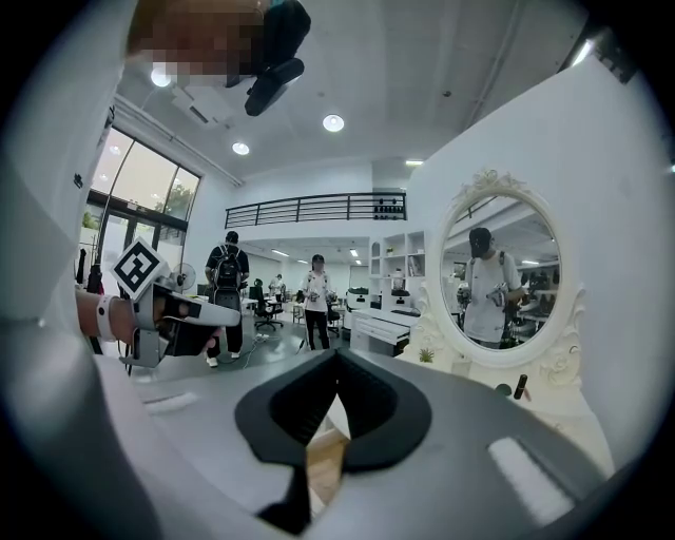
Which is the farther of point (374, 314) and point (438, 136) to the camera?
point (438, 136)

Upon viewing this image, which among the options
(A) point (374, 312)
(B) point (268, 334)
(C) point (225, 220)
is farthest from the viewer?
(C) point (225, 220)

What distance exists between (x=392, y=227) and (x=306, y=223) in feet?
7.72

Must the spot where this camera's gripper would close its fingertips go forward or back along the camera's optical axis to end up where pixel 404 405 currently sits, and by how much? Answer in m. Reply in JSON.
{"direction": "back", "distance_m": 0.059}

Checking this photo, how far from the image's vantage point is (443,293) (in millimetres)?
566

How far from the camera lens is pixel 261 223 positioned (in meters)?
4.71

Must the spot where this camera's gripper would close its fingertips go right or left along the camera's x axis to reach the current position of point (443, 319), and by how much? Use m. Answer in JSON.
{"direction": "right", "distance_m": 0.418}

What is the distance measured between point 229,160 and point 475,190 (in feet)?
21.16

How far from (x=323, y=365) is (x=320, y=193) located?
4959 mm

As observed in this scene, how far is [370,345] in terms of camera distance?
2.04 m

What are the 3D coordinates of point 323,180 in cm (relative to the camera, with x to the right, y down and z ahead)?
(-42.7, -269.9, 448.8)

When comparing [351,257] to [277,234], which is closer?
[277,234]

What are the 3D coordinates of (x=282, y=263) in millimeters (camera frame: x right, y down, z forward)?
(-1975, -225, 5537)

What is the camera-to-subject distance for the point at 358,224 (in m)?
4.03

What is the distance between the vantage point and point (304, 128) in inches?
135.15

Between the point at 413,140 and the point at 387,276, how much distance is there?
4309mm

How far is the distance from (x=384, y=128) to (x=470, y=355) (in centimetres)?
516.1

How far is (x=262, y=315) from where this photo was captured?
127.83 inches

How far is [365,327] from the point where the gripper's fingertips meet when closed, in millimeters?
1828

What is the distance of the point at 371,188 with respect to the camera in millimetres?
4226

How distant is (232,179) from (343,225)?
4569 mm

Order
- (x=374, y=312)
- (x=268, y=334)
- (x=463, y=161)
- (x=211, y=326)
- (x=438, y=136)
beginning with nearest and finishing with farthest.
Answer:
(x=211, y=326), (x=463, y=161), (x=374, y=312), (x=268, y=334), (x=438, y=136)

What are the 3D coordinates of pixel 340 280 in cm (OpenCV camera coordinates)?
(9.9, 37.3, 557.4)

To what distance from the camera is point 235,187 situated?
5.21m

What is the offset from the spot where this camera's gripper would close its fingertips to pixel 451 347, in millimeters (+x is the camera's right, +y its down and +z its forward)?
(433, 238, 378)

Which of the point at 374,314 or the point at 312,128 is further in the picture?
the point at 312,128

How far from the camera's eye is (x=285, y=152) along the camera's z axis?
13.591 feet
